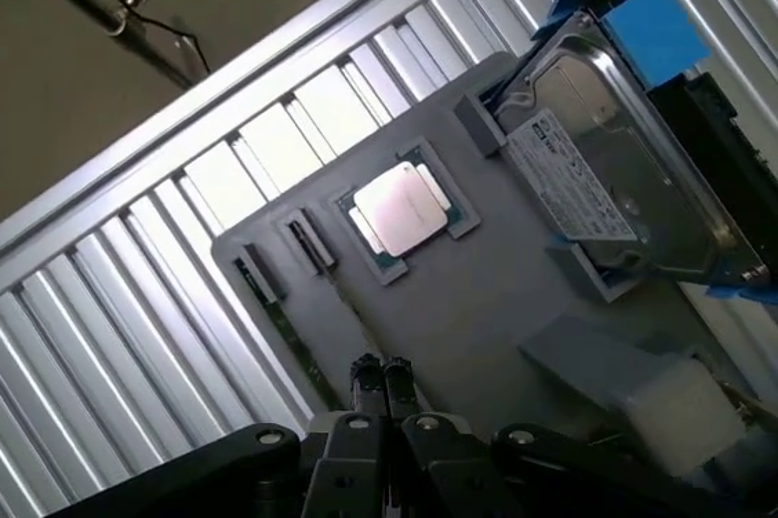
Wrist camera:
Pick the farther one: the narrow greenish strip or the hard drive.
The narrow greenish strip
Checking: how far is the narrow greenish strip at (291, 336) from the silver processor chip at (400, 205)?
~9.3 cm
For a 9 cm opening, is the silver processor chip narrow enough?
Yes
